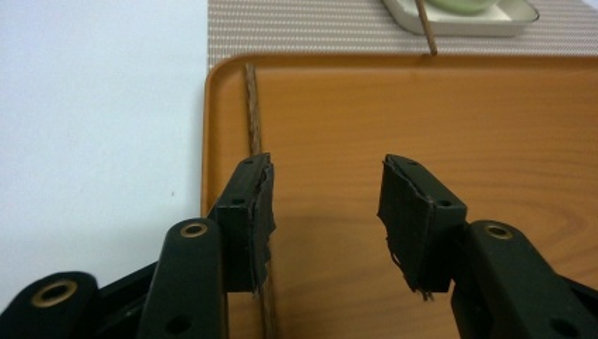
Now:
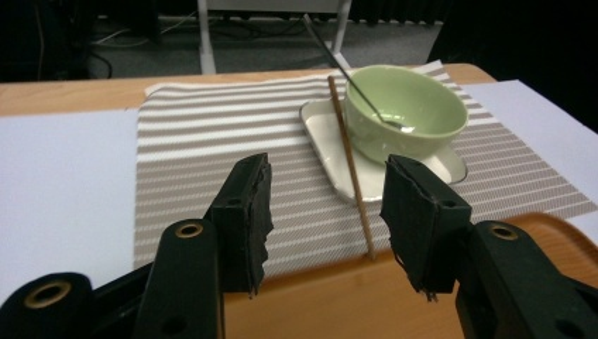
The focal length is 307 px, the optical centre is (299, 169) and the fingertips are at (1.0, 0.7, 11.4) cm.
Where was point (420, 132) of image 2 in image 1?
out of view
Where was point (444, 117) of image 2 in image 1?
out of view
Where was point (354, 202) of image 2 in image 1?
[417, 25]
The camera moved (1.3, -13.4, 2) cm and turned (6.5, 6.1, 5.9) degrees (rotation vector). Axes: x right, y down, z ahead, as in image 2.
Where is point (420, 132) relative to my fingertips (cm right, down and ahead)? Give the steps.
Match in image 1: out of view, so can't triangulate
Depth by eye ≈ 34.4 cm
Right of the camera ≈ 13.7 cm
Down from the camera ≈ -4.3 cm
Offset = (right, down, depth) − fingertips = (13.7, -4.3, 34.4) − (1.0, 0.7, 11.4) = (12.7, -5.0, 23.0) cm
Between the fingers? no
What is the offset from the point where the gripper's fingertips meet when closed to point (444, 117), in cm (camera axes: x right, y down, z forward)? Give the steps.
Match in image 1: out of view, so can't triangulate
Depth by eye ≈ 31.9 cm
Right of the camera = (x − centre x) × depth ÷ focal length = (444 − 299) × 31.9 ÷ 307 = 15.1 cm
Down from the camera = (y − centre y) × depth ÷ focal length = (117 − 169) × 31.9 ÷ 307 = -5.4 cm
Offset = (right, down, depth) − fingertips = (15.1, -5.4, 31.9) − (1.0, 0.7, 11.4) = (14.1, -6.1, 20.5) cm
Between the fingers? no
